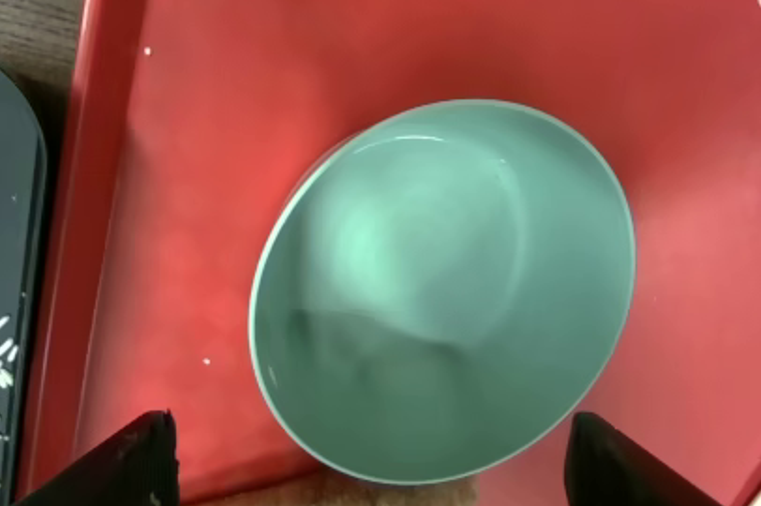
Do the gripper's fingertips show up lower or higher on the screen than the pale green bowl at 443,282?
Lower
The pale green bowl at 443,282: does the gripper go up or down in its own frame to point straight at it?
down
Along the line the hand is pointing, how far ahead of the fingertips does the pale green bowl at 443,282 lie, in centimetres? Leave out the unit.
12.1
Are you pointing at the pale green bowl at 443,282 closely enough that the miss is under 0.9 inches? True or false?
False
